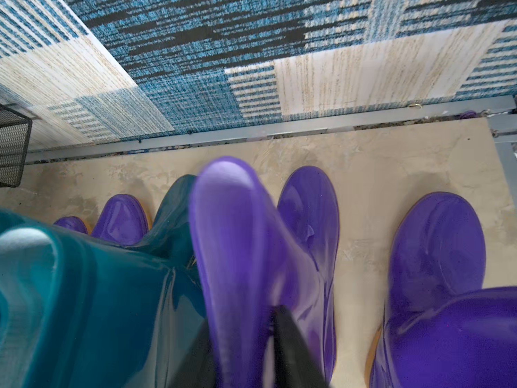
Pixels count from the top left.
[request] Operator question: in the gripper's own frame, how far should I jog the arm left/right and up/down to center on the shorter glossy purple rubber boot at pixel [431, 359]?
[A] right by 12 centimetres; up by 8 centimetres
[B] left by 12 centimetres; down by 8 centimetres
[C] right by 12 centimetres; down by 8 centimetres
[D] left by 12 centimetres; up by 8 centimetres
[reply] [C] right by 12 centimetres; down by 8 centimetres
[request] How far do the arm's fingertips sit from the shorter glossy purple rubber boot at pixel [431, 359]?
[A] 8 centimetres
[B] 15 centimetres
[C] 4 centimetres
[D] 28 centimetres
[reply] [B] 15 centimetres
